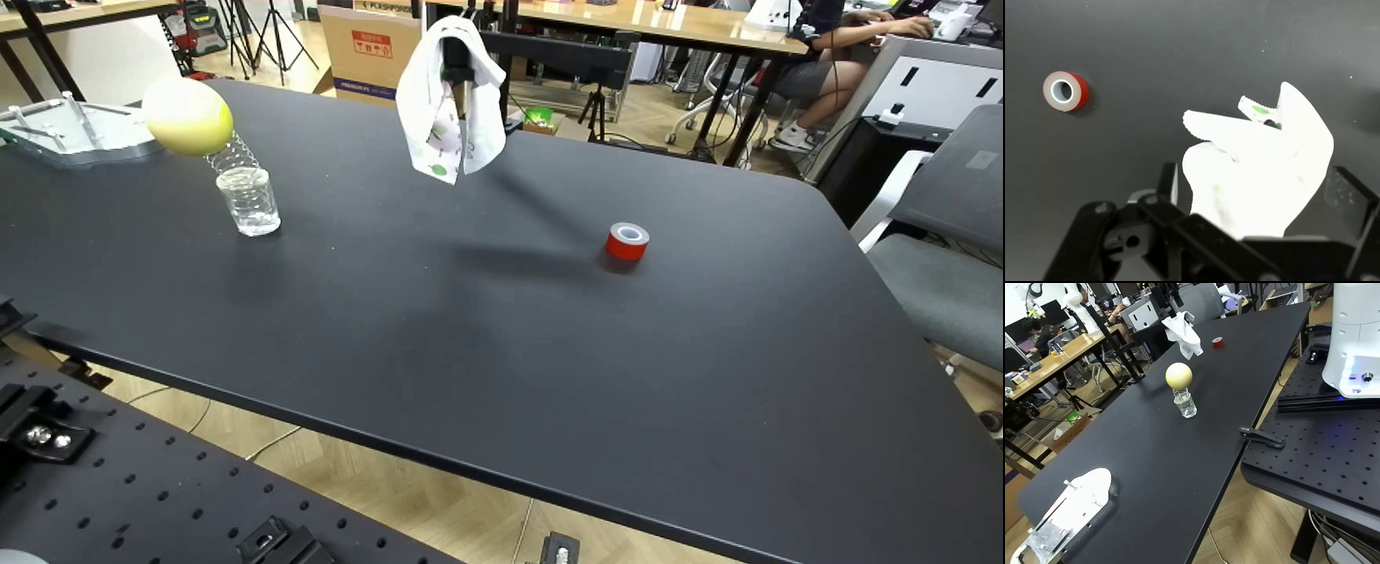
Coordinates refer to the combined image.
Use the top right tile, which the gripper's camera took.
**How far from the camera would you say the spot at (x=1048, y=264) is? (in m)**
0.480 m, roughly.

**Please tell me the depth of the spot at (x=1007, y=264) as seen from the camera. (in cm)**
Depth: 48.6 cm.

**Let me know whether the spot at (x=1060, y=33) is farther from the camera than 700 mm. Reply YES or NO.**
NO

